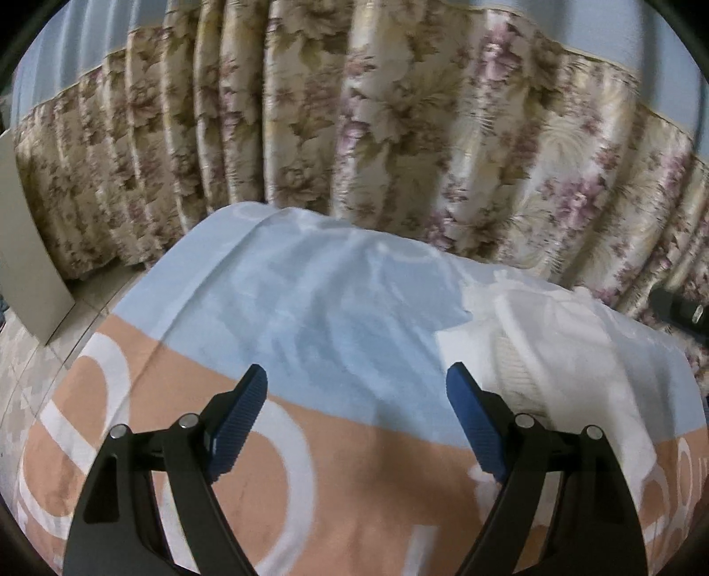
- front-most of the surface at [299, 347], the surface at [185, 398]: The surface at [185, 398]
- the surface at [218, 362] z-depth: 19 cm
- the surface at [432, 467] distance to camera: 15 cm
